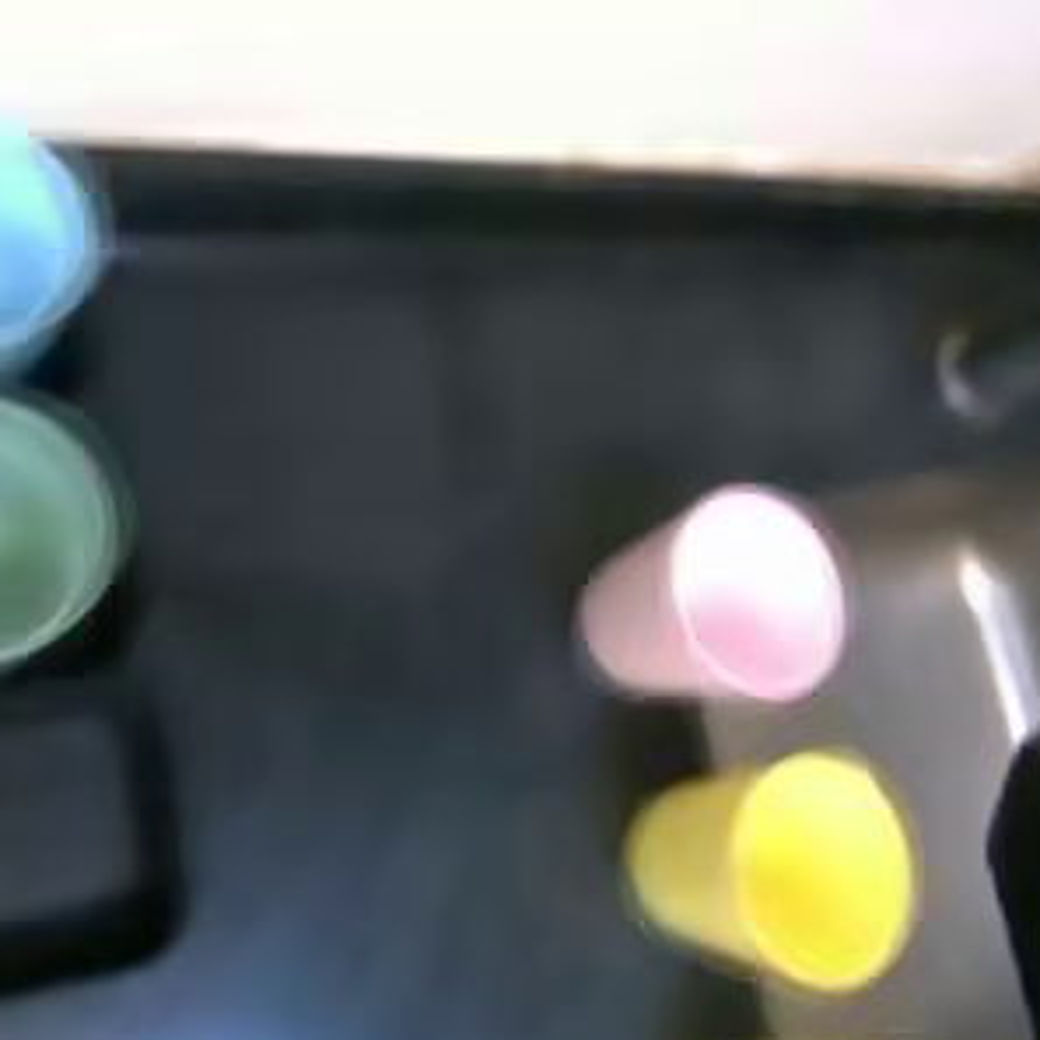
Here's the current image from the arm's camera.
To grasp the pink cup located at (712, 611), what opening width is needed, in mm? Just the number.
101
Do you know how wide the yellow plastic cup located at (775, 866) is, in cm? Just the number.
10.1
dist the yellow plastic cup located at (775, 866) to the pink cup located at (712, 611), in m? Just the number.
0.095
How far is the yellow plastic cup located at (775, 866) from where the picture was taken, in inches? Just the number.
16.3
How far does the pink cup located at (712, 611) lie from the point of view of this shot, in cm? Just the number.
43.5
